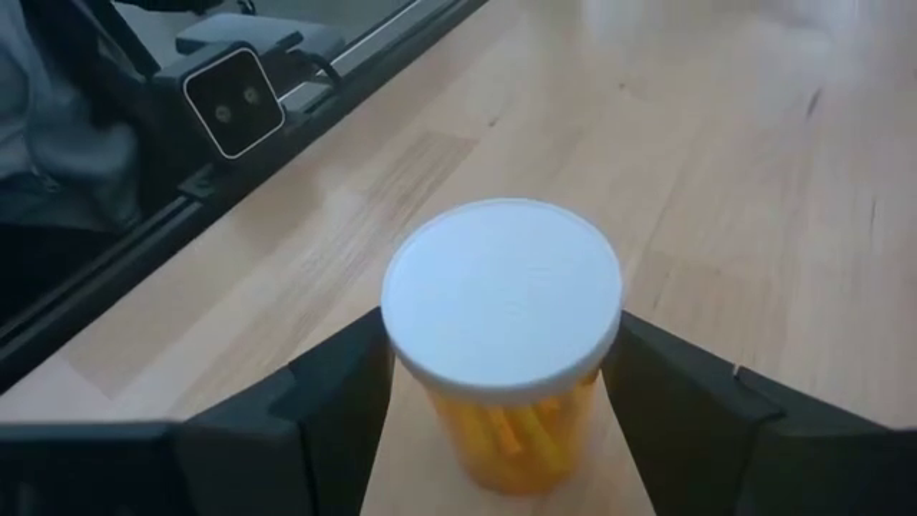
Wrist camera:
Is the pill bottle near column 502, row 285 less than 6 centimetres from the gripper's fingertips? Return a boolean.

true

